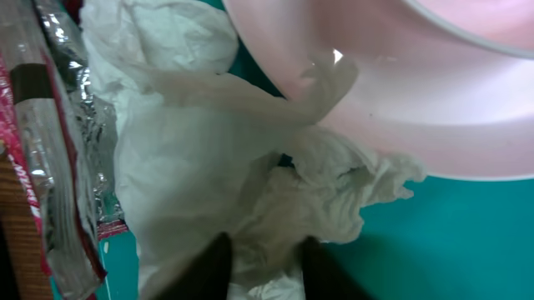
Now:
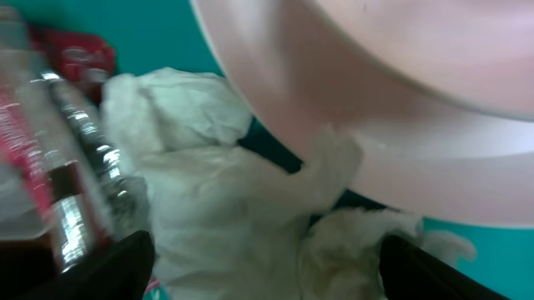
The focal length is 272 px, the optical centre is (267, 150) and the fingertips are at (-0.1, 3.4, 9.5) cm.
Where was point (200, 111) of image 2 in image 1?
[184, 40]
